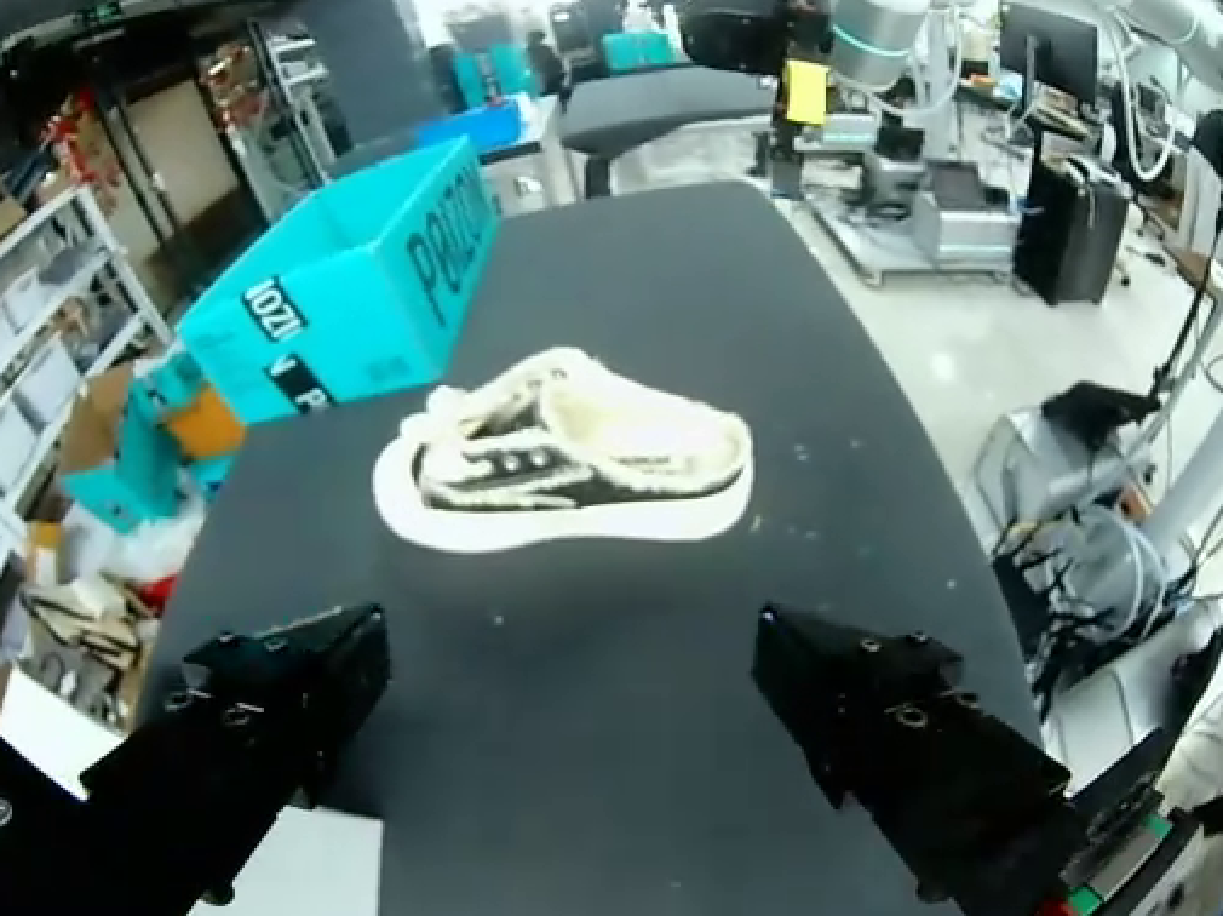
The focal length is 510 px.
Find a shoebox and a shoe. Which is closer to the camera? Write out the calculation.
Shoebox: pixel (347, 301), depth ≈ 42.2 cm
Shoe: pixel (563, 447), depth ≈ 26.9 cm
Compare the depths: 26.9 < 42.2
Closer to the camera: shoe
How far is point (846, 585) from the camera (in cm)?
26.4
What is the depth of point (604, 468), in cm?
27.2
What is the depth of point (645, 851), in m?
0.19
